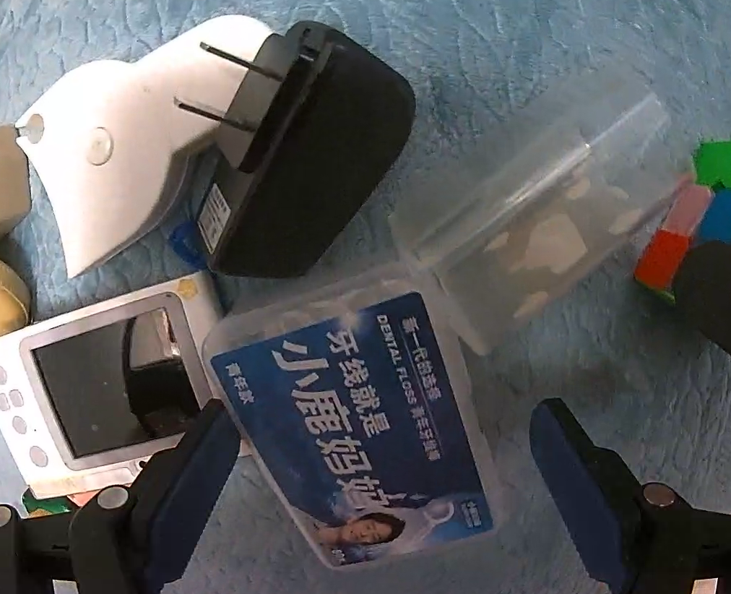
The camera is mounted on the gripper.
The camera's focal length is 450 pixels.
Query: What's the as-the-crow-flies distance from the blue-labelled dental floss box at x=358, y=419 to the small screen gadget at x=91, y=390?
Result: 100 mm
Query: distance from camera to the small screen gadget at x=91, y=390?
Result: 138 mm
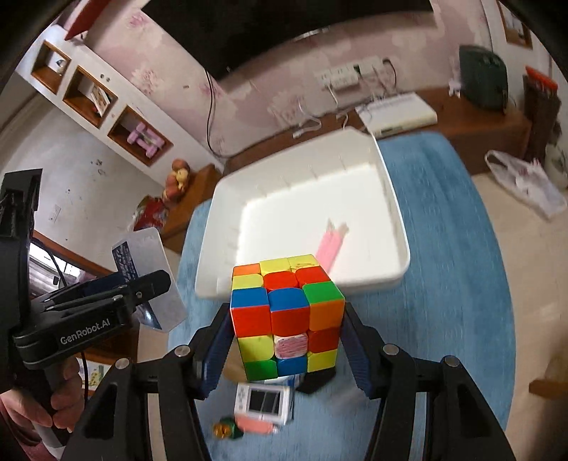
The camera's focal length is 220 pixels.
Query: What's the as-the-crow-flies distance from the multicoloured puzzle cube at x=288, y=312 to the point at x=376, y=289?
Result: 213 mm
Query: distance from camera to the point at x=411, y=86?
Result: 730 mm
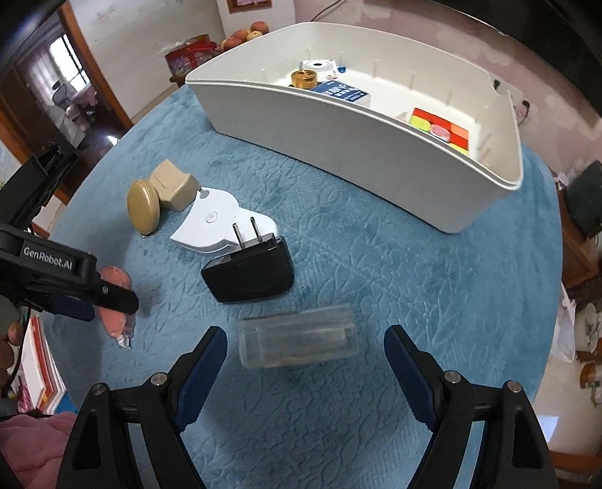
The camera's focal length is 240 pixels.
Query: What's the as-the-crow-flies distance from the point at x=194, y=141 to the point at x=443, y=331?
Result: 311 mm
Query: distance from camera to the point at x=443, y=331?
Result: 138 mm
